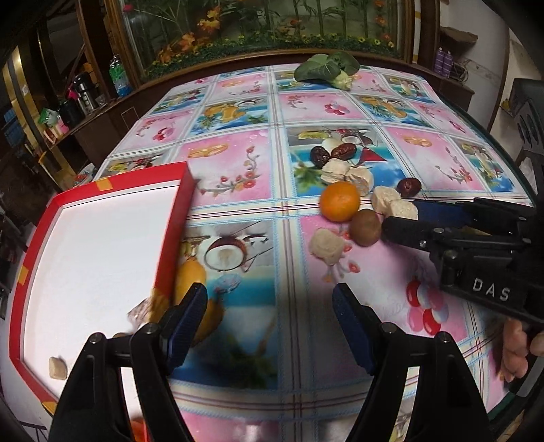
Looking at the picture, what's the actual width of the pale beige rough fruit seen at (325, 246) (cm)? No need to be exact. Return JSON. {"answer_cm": 2}
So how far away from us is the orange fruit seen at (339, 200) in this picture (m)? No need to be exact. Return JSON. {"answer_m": 0.15}
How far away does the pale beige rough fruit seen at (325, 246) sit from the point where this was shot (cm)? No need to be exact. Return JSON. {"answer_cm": 13}
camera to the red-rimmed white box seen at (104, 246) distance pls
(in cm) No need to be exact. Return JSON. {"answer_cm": 16}
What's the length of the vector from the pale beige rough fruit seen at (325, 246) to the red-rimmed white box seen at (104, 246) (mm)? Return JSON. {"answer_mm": 206}
